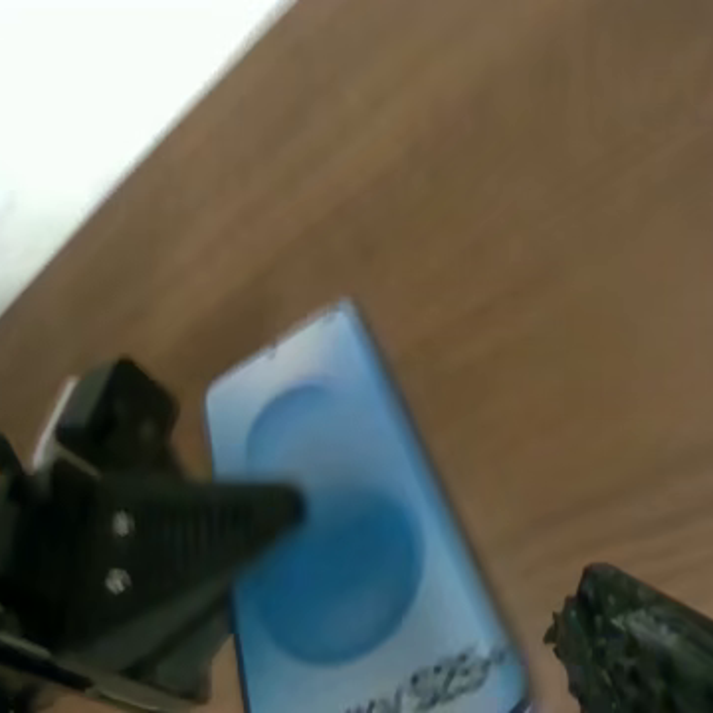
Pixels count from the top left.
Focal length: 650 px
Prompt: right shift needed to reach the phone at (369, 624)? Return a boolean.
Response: True

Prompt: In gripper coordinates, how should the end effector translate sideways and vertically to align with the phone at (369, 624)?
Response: Right 2.5 cm, then down 5.6 cm.

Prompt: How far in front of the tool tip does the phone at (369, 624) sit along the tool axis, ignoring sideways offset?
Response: 4.5 cm.

